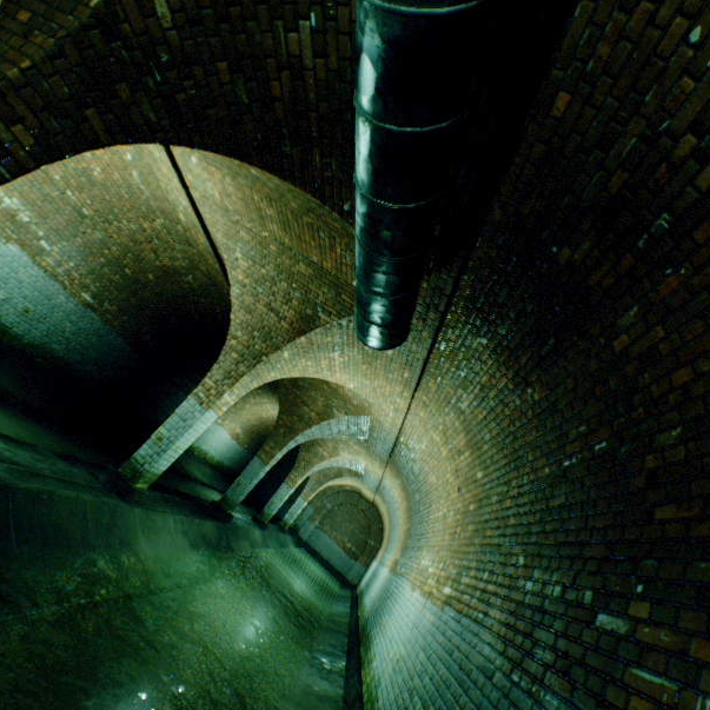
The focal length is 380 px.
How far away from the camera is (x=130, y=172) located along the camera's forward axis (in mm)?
6976

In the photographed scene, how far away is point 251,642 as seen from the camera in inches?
250

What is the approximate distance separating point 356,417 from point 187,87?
8530 mm

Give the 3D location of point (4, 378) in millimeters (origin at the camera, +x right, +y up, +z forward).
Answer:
(-7285, -480, 7641)

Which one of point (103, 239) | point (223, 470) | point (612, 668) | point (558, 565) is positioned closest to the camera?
point (612, 668)

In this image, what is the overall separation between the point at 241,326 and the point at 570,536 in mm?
5840

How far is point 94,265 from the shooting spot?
8532mm

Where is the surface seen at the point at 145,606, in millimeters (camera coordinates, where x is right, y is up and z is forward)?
(-2697, -3228, 4820)

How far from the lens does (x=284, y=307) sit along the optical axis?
6.51 m

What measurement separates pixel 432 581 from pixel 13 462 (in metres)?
5.78

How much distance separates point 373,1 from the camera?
1582 mm

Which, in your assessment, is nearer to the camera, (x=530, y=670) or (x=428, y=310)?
(x=530, y=670)

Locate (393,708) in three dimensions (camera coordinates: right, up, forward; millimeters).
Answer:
(410, -3785, 4113)

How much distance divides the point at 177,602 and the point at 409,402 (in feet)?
15.9

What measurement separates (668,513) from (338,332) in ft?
16.4

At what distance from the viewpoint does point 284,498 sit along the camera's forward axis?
15.3m

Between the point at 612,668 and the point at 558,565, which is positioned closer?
the point at 612,668

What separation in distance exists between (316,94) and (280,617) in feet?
33.0

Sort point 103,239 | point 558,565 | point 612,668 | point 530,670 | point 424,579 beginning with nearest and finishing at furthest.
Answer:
point 612,668, point 530,670, point 558,565, point 424,579, point 103,239

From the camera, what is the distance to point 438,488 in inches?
303

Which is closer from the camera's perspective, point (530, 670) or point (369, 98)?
point (369, 98)

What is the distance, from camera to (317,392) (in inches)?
422

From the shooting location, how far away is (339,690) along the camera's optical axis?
597cm
